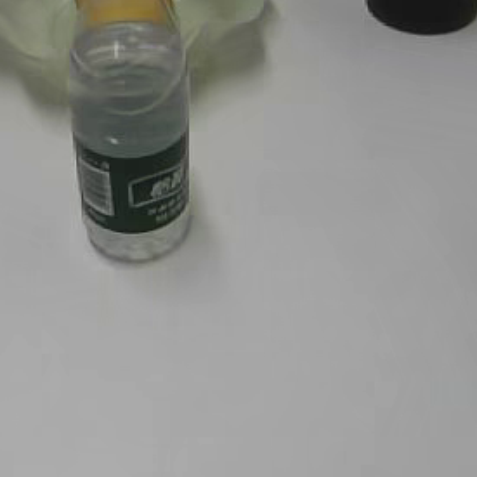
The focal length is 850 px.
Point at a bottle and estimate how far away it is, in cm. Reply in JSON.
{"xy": [127, 77], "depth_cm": 37.6}
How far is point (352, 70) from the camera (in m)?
0.560
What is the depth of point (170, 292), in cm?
45.1
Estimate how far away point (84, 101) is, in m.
0.391
